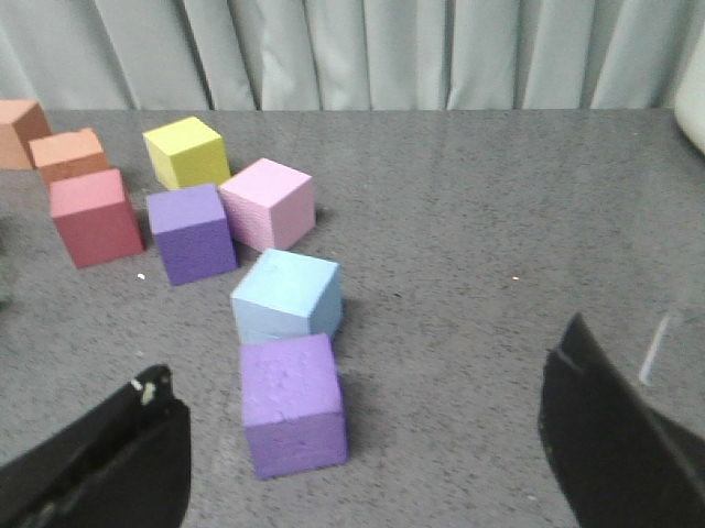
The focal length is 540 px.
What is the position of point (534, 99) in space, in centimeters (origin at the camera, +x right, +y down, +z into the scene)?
(24.4, -20.0, 71.8)

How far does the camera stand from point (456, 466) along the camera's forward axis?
1.135 ft

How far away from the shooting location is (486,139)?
66.9 cm

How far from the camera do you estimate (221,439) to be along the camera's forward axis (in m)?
0.366

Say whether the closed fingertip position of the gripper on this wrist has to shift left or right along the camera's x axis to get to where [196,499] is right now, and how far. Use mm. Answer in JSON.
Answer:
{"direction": "left", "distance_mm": 96}

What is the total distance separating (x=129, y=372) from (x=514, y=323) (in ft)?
0.986

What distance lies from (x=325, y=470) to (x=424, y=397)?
86 mm

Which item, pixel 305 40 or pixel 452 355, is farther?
pixel 305 40

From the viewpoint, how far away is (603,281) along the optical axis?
47.2 centimetres

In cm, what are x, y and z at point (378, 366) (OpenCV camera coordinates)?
(2.2, 8.7, 40.8)

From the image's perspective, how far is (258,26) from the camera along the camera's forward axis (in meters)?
0.690

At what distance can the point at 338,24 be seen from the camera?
2.194 ft

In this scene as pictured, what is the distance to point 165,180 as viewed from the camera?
1.935 feet

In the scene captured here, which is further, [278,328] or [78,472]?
[278,328]

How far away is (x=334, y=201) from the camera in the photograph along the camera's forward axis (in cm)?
57.6

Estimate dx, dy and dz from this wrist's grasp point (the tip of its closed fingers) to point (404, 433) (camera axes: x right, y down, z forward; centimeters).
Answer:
(3.4, 9.1, 24.8)

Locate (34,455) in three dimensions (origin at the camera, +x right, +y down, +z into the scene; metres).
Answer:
(-0.046, 0.030, 0.080)

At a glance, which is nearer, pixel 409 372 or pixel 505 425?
pixel 505 425

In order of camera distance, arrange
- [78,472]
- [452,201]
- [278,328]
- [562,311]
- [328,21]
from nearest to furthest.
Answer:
[78,472], [278,328], [562,311], [452,201], [328,21]

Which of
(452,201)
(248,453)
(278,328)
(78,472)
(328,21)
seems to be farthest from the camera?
(328,21)

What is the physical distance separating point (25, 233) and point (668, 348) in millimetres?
585

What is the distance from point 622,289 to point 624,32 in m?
0.365

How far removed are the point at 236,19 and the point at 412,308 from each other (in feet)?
1.491

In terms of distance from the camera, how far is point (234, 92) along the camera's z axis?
28.86 inches

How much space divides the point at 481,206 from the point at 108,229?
0.362m

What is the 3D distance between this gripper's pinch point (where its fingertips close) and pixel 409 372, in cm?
29.5

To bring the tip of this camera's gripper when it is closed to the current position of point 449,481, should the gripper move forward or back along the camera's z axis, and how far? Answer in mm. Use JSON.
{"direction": "forward", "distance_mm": 223}
